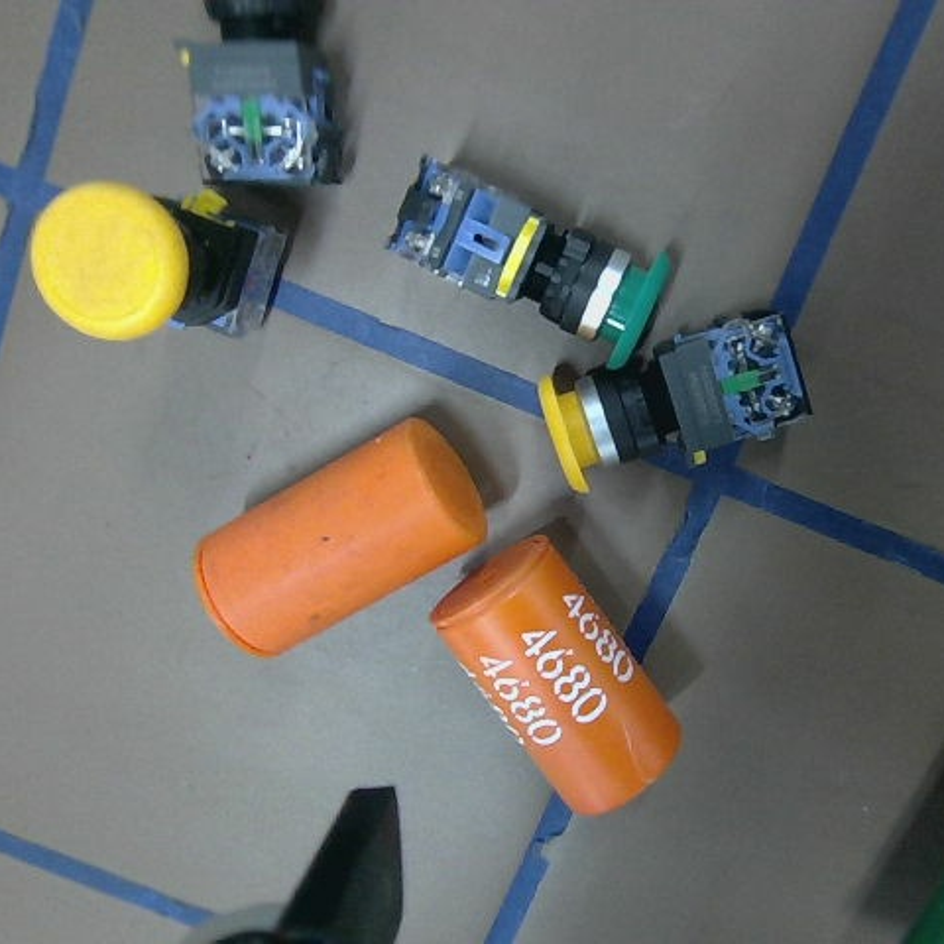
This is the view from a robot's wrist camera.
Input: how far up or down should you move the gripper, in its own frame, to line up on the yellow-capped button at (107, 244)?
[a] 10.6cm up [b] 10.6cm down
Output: [a] 10.6cm up
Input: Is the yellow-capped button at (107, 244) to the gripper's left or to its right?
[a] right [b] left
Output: [b] left
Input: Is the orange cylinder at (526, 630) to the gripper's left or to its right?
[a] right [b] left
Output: [b] left
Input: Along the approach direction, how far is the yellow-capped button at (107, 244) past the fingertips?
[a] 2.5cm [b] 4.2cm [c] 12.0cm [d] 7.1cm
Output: [d] 7.1cm
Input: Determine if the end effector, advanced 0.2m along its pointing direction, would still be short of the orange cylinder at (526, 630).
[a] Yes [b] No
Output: [b] No
